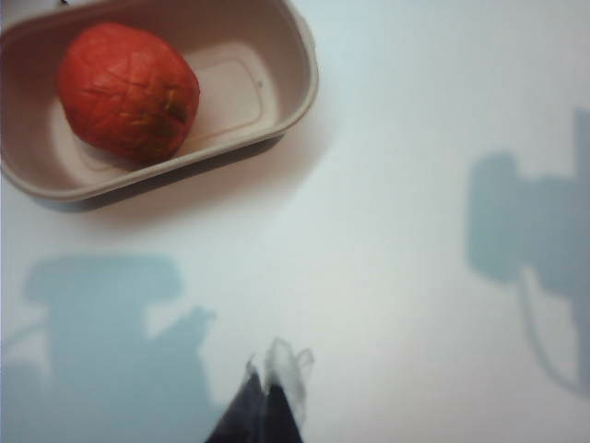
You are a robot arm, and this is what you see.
> At what distance from the camera does point (68, 302) appear?
Estimated at 0.259 metres.
> At what distance from the camera does point (168, 182) appear?
Estimated at 0.277 metres.
> At what distance from the camera does point (536, 306) appear?
Estimated at 0.290 metres.
